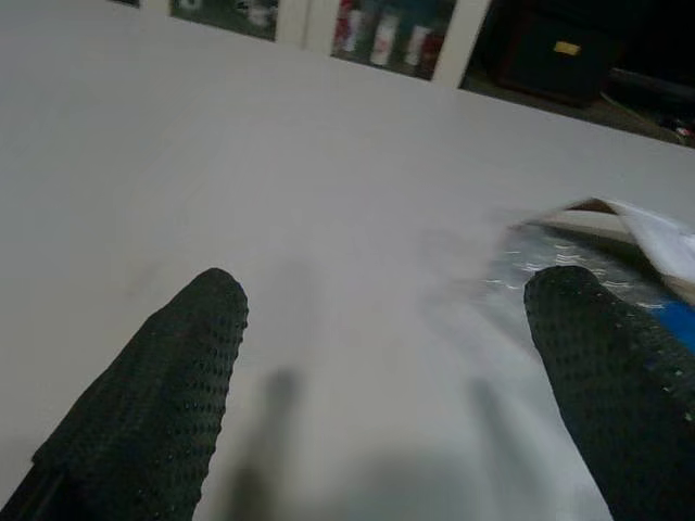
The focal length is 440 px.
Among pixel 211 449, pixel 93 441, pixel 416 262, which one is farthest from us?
pixel 416 262

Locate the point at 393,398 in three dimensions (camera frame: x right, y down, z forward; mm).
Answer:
(17, 55, 174)

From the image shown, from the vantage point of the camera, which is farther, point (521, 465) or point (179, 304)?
point (521, 465)

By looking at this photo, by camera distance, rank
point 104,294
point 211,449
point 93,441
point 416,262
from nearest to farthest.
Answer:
1. point 93,441
2. point 211,449
3. point 104,294
4. point 416,262

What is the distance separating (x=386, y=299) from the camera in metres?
0.219

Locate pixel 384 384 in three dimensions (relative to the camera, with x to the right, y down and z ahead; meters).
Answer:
(0.014, 0.050, 0.178)

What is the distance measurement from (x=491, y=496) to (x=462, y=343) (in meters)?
0.071

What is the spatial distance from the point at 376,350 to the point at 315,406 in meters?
0.040

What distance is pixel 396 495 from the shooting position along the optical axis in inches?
5.66

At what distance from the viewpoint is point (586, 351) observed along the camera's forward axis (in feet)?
0.256

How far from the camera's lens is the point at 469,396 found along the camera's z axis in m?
0.185

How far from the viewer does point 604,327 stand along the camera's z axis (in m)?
0.075

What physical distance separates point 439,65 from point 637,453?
0.944 m

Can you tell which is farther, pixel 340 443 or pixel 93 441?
pixel 340 443

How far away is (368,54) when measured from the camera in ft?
3.008

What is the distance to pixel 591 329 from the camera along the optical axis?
0.078m

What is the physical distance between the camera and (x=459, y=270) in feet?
0.824

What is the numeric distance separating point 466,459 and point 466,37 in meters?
0.891

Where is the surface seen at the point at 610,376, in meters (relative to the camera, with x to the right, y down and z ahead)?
(0.042, 0.019, 0.071)

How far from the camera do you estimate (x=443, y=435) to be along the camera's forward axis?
0.545 feet

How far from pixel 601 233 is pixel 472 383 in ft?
0.330

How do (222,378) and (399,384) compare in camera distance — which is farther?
(399,384)

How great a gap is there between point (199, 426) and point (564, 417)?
68 mm
